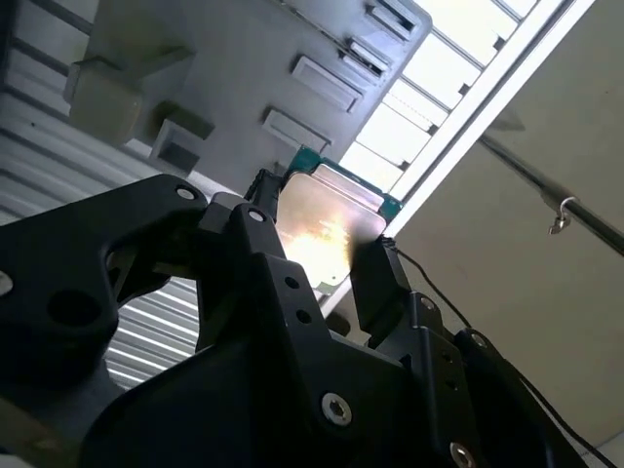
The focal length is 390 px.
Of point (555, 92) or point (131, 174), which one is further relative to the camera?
point (555, 92)

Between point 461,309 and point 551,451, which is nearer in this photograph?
point 551,451

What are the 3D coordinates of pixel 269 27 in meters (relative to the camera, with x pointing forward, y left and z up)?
(0.288, 0.031, 0.154)

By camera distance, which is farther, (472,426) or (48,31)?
(48,31)

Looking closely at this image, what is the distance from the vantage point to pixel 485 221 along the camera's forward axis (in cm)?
132.1

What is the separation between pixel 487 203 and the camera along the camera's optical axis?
128.3 cm

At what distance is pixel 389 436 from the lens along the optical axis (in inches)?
2.71

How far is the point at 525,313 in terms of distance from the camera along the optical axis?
155.0 cm

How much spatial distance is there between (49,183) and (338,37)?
29.3cm

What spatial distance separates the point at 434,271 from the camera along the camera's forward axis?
143.7cm

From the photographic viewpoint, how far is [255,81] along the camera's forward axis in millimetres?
307

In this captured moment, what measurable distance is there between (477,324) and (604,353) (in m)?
0.644

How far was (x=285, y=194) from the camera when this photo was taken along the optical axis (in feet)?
0.440

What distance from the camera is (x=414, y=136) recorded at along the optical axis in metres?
0.340

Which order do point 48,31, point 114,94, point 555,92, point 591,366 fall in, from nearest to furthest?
point 114,94 < point 48,31 < point 555,92 < point 591,366

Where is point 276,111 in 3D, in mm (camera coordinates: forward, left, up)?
(312, 28, 99)

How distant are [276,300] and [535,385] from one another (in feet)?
7.093

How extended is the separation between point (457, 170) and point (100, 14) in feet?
3.684

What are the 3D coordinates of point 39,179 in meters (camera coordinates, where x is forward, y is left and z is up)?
(0.356, 0.253, 0.050)

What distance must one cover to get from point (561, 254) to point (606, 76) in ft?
2.017

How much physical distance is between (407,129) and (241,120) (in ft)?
0.470

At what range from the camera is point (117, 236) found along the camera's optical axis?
7.9 cm

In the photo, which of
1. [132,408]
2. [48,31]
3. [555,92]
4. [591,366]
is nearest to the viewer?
[132,408]
